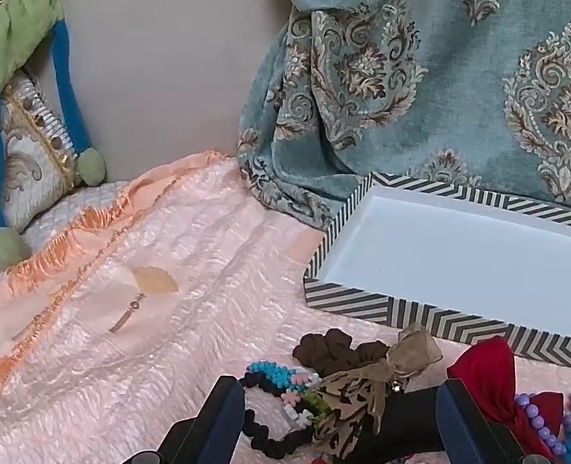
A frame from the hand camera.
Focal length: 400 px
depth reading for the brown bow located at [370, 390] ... 0.217 meters.
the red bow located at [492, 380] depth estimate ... 0.212 meters.
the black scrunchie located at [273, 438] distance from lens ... 0.243 meters.
